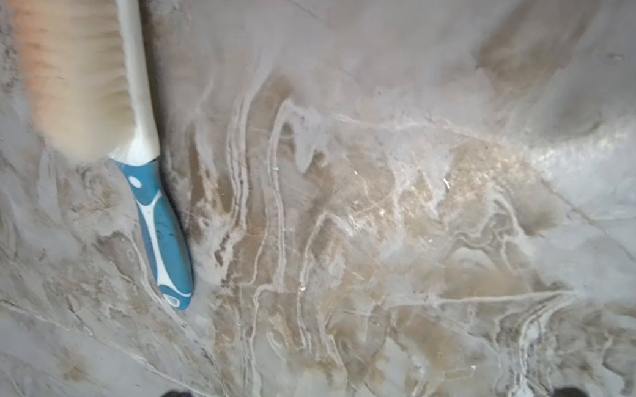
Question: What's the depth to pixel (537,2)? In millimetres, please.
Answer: 109 mm

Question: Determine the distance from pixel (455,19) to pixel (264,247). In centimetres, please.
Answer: 13.7 cm

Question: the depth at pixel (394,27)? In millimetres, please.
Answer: 131 mm

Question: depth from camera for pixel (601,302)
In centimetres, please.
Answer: 14.9 cm

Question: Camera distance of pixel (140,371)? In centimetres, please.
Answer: 34.3 cm

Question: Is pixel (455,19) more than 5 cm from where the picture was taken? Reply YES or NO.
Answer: YES

